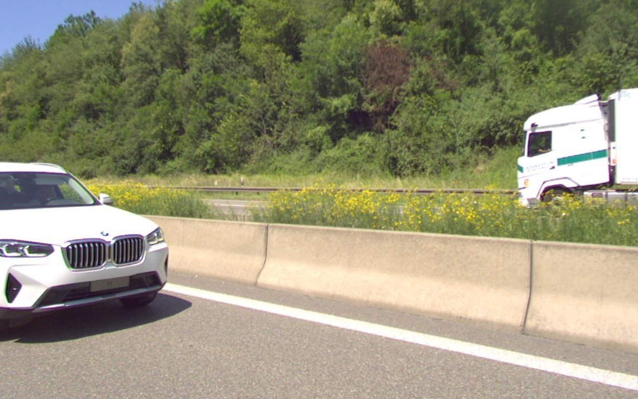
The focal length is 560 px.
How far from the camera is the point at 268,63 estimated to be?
50069mm

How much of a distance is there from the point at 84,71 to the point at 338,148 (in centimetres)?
4776

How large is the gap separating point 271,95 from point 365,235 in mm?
43571

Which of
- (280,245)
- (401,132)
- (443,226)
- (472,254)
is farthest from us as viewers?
(401,132)

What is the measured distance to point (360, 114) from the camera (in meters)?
43.3

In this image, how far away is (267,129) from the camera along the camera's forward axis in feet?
152

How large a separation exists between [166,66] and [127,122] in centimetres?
823

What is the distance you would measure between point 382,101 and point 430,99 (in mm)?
3792

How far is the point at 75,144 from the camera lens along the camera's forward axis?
6726cm

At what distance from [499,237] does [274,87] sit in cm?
4423

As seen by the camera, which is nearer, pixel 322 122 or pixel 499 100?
pixel 499 100

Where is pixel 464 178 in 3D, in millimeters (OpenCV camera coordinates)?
(8165, -1160, 31608)

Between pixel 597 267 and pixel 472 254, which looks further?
pixel 472 254

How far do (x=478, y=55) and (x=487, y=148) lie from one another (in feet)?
39.7

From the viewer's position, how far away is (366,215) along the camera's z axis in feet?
25.9

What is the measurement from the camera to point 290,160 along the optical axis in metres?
45.0

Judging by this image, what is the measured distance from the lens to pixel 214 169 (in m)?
48.8

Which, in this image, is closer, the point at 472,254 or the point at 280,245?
the point at 472,254

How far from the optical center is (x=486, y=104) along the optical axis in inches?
1540

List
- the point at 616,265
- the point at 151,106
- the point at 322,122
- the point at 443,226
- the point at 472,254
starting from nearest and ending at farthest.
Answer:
1. the point at 616,265
2. the point at 472,254
3. the point at 443,226
4. the point at 322,122
5. the point at 151,106

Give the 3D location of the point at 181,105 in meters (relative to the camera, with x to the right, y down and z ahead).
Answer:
(-13.26, -8.85, 53.05)

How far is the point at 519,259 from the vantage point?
5381 millimetres

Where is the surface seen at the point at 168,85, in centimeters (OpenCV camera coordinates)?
(-1580, -1157, 5740)
